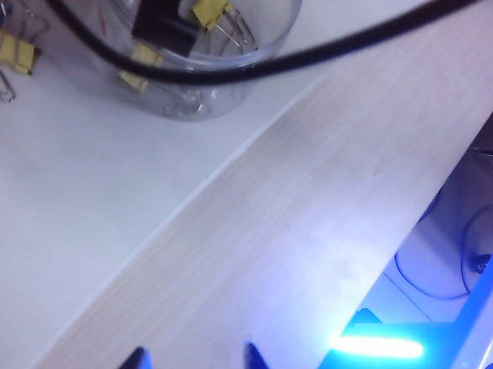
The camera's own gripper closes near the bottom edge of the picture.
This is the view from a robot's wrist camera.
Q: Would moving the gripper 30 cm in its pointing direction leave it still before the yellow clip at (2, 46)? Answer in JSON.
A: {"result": false}
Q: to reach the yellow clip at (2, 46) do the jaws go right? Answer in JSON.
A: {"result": false}
